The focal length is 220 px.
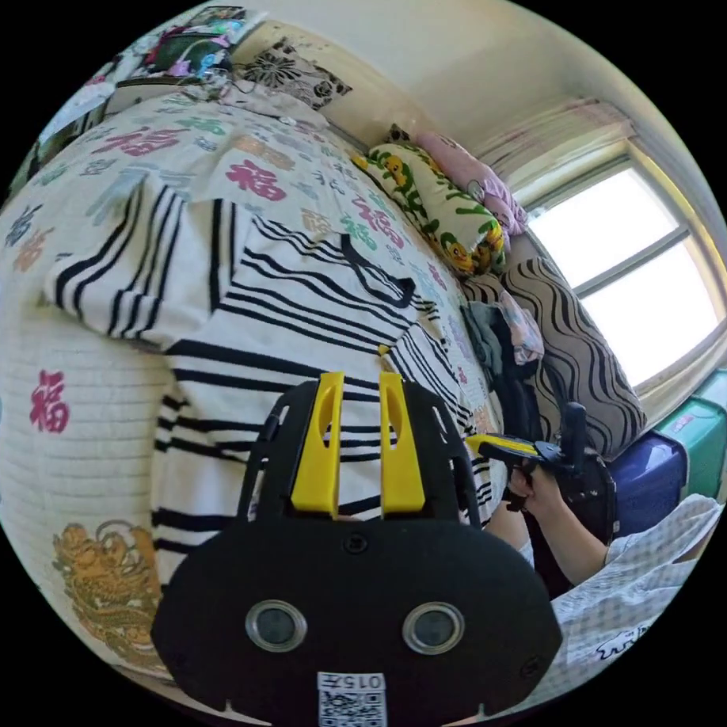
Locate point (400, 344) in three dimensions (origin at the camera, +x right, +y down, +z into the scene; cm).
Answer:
(5.8, -3.1, 34.8)

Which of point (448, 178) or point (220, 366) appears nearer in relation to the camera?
point (220, 366)

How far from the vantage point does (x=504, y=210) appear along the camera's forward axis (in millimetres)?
833

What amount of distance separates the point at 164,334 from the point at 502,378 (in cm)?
84.7

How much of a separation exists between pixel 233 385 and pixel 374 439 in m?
0.156

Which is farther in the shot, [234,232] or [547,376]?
[547,376]

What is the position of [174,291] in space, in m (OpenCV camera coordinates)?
(-0.163, -0.063, 0.145)

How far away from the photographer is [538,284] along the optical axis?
845 mm

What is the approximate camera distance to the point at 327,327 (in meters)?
0.261

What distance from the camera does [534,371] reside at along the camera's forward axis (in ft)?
2.618

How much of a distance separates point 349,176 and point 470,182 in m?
0.614

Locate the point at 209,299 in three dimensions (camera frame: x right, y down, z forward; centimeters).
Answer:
(-13.9, -5.8, 16.8)

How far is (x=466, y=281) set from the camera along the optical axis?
3.427 ft

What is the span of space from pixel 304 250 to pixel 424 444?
1.002 ft

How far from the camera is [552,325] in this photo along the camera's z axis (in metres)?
0.779

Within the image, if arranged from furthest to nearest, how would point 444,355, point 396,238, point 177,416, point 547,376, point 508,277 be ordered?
point 508,277, point 547,376, point 396,238, point 444,355, point 177,416

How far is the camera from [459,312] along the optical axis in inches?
31.28

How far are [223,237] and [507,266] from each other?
1339mm

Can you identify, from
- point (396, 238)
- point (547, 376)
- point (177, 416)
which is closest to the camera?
point (177, 416)

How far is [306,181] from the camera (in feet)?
1.341

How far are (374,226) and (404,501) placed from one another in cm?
63.1

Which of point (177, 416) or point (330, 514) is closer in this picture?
point (330, 514)

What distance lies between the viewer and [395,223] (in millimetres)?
706
